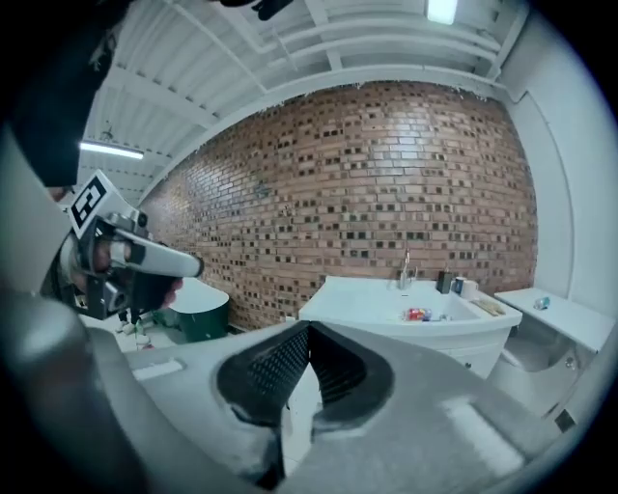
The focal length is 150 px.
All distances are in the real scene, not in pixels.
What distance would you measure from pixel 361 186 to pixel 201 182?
1.870m

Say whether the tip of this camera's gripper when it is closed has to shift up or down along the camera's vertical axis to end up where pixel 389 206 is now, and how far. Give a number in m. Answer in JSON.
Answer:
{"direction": "up", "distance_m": 0.309}

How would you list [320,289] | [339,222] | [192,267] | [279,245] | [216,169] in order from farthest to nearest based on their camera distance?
[216,169] > [279,245] > [339,222] > [320,289] > [192,267]

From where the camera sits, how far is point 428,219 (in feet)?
2.566

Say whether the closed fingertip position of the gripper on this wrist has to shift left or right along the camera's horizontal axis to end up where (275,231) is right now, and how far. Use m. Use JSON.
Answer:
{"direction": "left", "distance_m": 0.275}

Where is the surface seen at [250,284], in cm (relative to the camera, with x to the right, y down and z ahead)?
(-56.4, 35.9, 129.2)

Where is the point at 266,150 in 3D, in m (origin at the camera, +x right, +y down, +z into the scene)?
(-0.403, -0.876, 1.154)

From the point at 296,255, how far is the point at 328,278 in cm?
29.8

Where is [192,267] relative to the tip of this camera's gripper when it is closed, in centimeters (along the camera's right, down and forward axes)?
(-11.9, -3.0, 2.3)

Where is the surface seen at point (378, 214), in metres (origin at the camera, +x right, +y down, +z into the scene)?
(0.444, -0.207, 0.894)

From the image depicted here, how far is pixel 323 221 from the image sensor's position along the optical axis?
1.019 meters

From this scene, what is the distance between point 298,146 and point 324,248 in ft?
2.805

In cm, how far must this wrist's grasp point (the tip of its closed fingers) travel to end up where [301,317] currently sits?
51.1

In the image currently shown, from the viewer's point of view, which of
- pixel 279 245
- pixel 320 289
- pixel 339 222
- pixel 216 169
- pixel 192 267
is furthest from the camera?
pixel 216 169

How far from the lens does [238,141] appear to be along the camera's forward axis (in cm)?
126.8

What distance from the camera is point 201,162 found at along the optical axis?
4.970 ft

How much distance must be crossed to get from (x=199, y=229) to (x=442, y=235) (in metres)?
2.375

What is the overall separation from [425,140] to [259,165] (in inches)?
53.32

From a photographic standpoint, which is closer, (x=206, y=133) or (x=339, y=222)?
(x=339, y=222)

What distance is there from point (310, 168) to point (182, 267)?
3.611ft

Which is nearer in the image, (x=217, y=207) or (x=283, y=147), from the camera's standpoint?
(x=283, y=147)

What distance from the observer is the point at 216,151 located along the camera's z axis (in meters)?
1.396

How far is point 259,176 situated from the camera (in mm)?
1189

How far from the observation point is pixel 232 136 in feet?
4.281

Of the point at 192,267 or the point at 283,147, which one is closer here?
the point at 192,267

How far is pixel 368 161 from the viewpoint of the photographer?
885 millimetres

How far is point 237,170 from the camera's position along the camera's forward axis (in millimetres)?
1280
